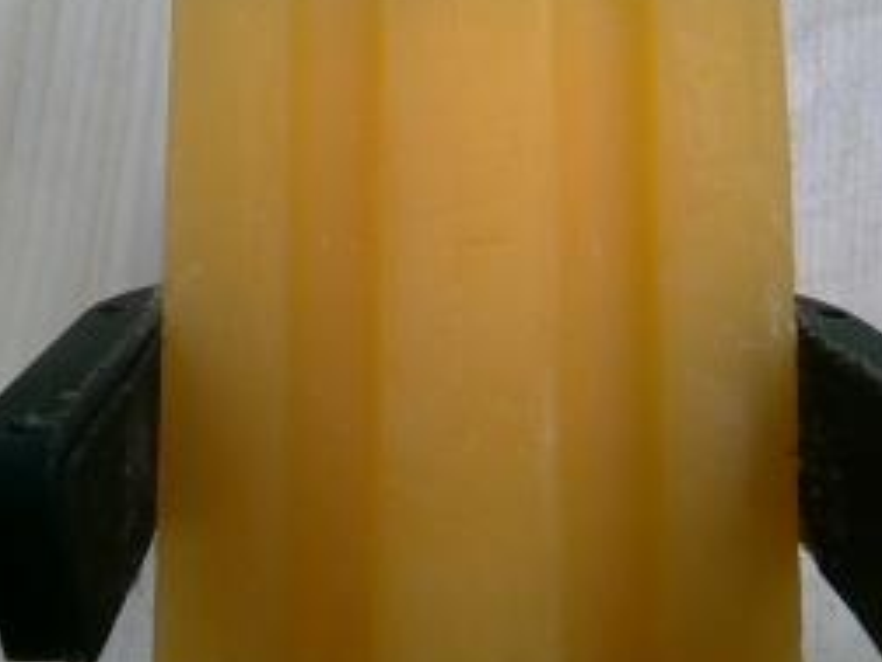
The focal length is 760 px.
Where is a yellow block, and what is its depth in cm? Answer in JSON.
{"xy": [477, 425], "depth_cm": 7.4}
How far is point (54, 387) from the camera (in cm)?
7.0
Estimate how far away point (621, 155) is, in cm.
7.8
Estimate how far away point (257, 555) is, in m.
0.076
